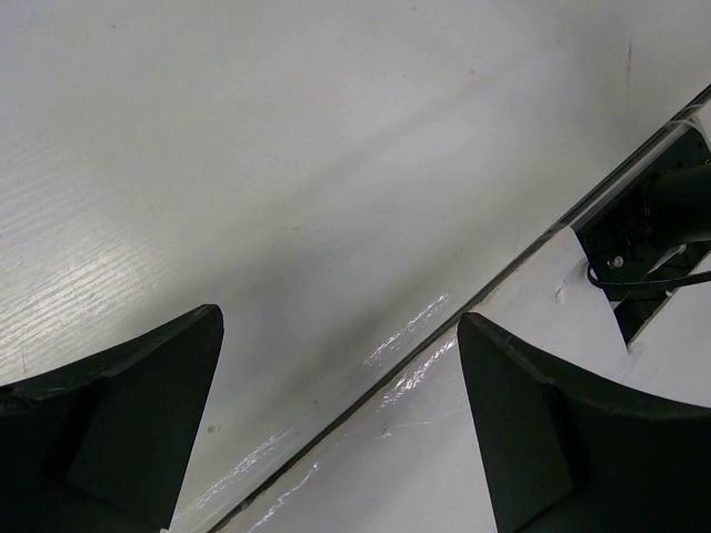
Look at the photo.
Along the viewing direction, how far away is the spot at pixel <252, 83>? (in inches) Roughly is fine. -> 10in
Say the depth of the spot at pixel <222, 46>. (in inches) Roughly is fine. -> 10in
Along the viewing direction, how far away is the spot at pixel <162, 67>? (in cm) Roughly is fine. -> 24cm
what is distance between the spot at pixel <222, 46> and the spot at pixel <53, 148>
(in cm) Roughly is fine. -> 11cm
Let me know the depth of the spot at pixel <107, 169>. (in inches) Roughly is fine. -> 9in
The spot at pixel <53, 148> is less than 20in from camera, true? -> yes
